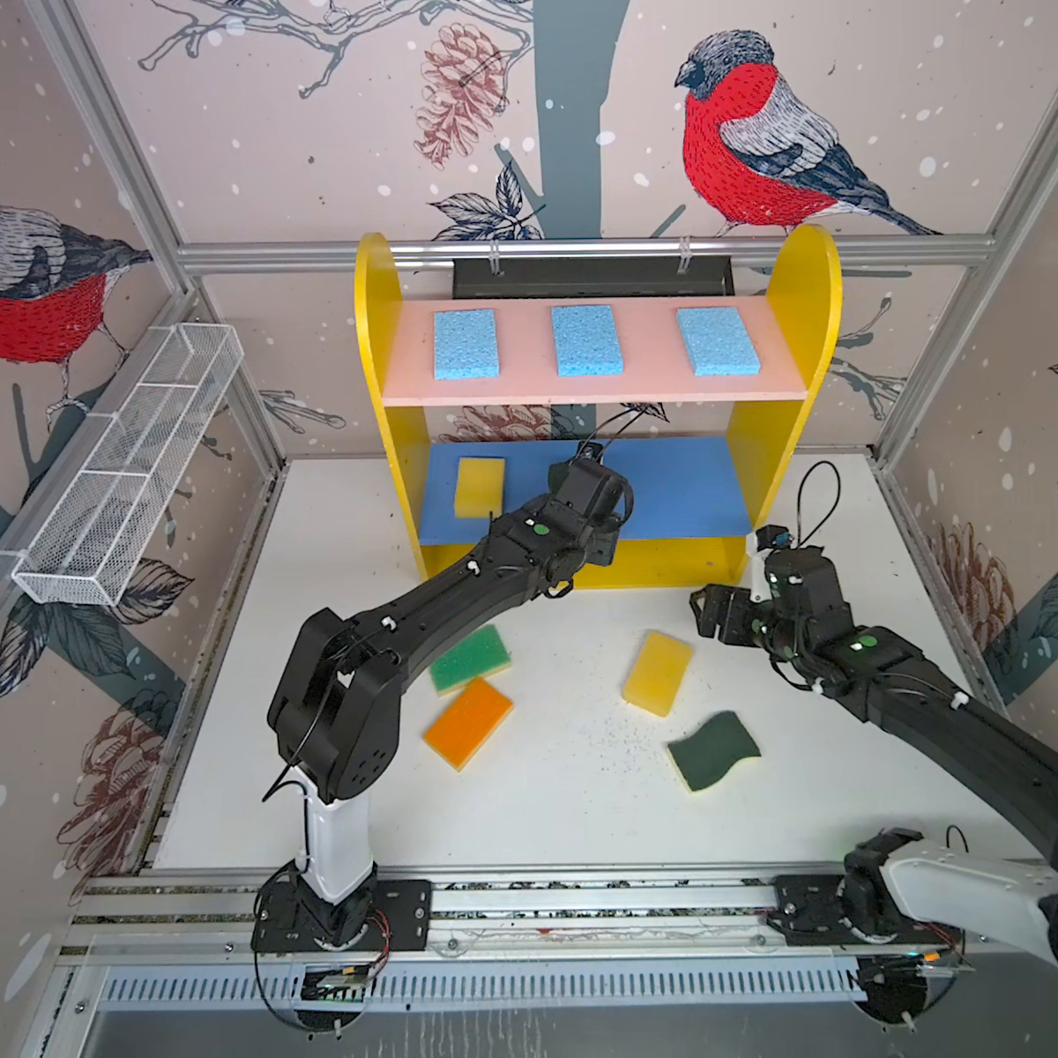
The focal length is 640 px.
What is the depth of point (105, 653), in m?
0.817
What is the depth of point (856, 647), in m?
0.604
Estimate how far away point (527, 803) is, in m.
0.829
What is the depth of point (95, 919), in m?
0.760
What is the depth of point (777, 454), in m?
0.818
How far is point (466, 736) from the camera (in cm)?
88.2
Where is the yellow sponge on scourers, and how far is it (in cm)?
(658, 669), 96.2 cm
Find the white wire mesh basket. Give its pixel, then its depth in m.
(81, 552), 0.708 m
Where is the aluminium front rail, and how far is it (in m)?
(113, 916), 0.760 m
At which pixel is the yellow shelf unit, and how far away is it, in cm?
(699, 403), 121.0 cm
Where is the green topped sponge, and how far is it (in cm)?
(482, 653), 95.2 cm
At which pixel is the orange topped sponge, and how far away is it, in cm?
(467, 725), 88.9 cm
